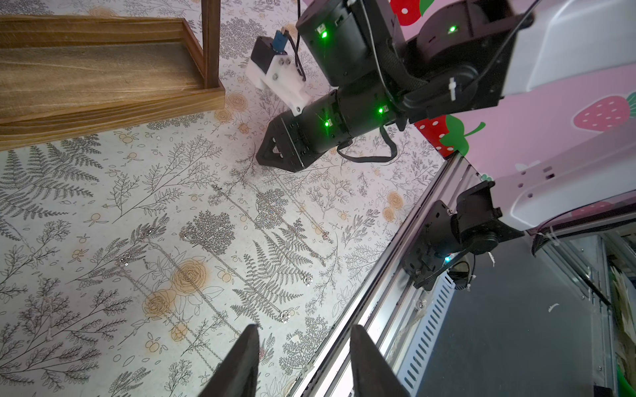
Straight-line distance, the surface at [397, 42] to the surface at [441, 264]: 36.8cm.
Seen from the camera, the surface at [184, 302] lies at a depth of 26.1cm.
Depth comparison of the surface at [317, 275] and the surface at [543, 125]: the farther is the surface at [543, 125].
